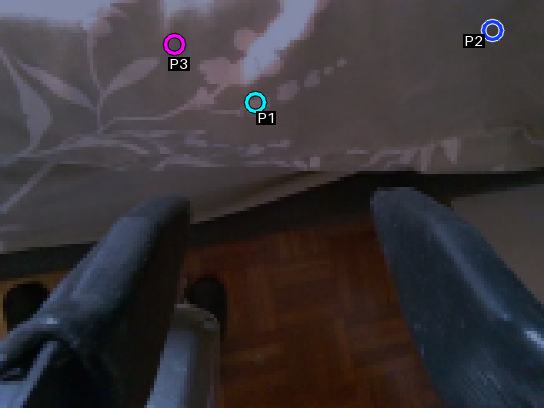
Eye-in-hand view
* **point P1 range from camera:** 19 cm
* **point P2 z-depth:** 17 cm
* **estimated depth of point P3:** 16 cm
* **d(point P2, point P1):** 13 cm
